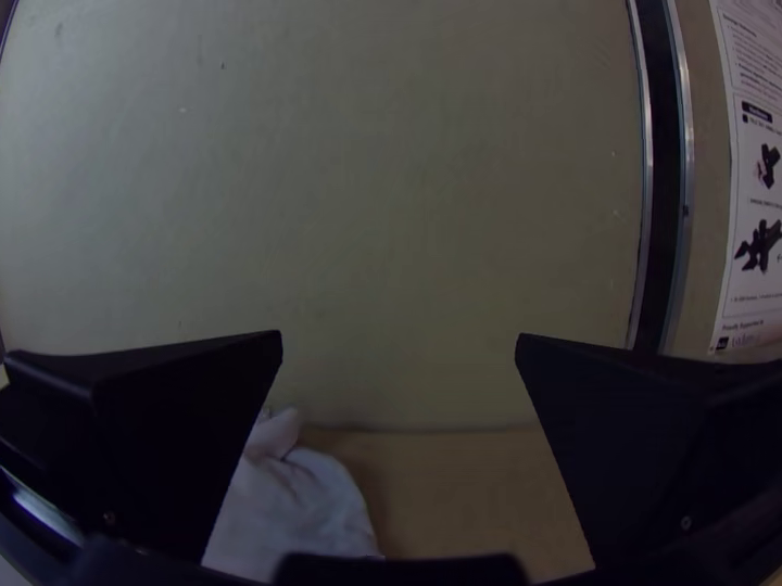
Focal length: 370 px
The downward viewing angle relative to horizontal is 16 degrees.
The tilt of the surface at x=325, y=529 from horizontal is 7 degrees.
